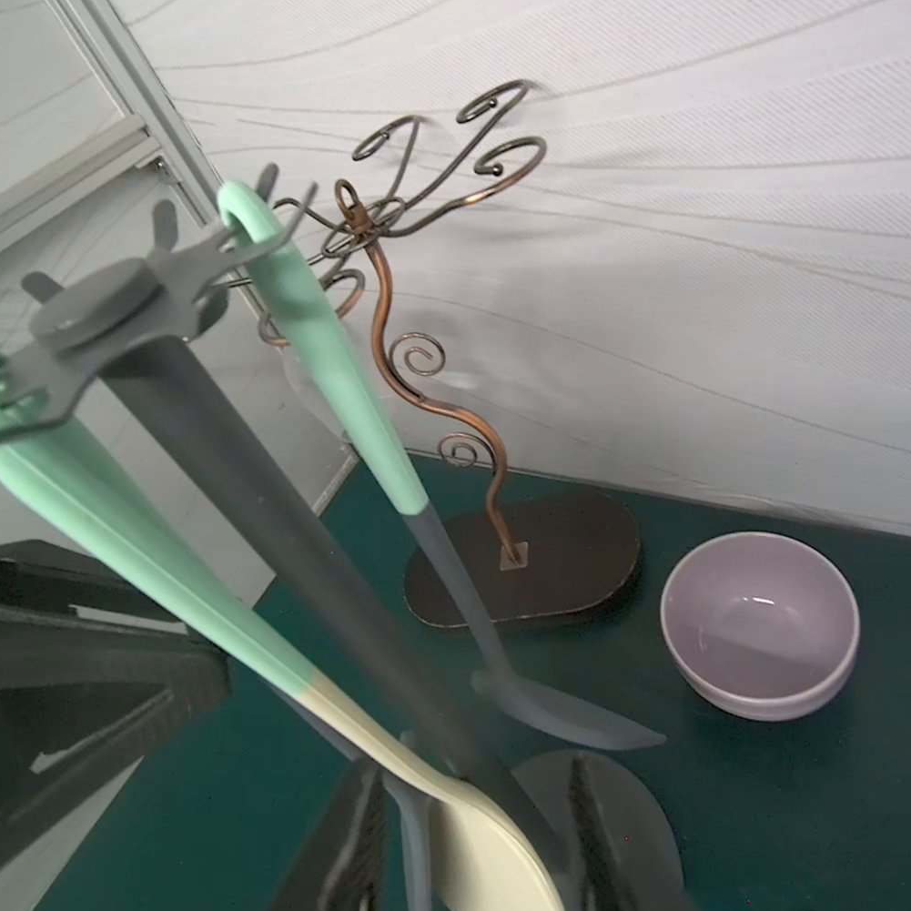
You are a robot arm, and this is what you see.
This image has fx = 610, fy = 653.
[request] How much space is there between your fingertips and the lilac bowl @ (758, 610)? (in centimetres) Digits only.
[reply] 41.1
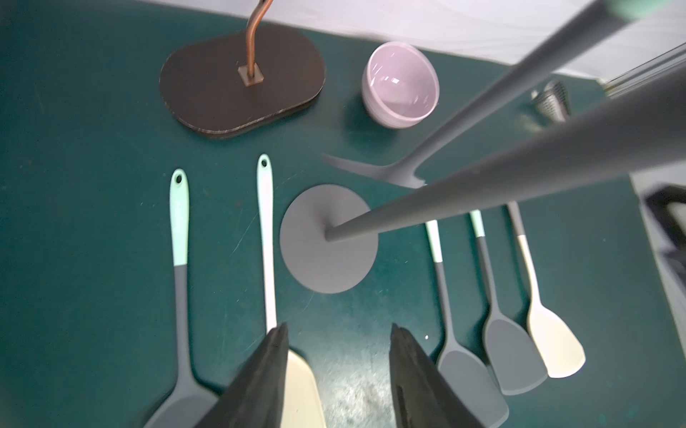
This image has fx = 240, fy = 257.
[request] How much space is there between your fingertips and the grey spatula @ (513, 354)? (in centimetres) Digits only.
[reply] 39.9
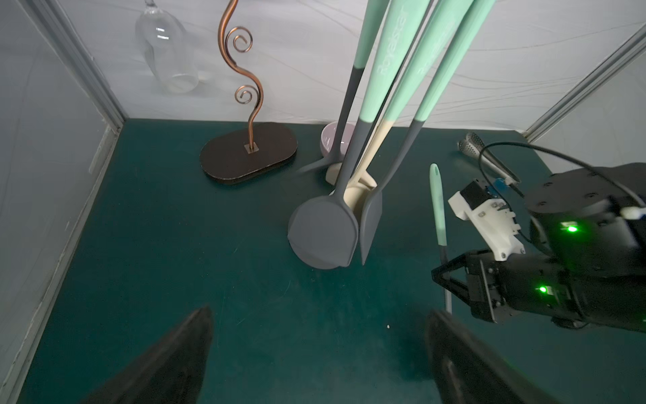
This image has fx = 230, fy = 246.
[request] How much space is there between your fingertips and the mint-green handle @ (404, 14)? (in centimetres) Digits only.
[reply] 15.2
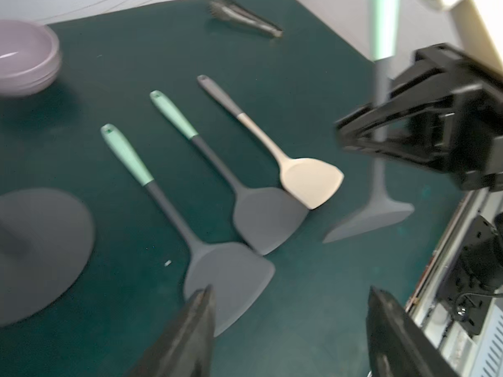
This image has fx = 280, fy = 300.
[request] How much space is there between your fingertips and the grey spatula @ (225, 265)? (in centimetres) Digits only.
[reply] 26.8
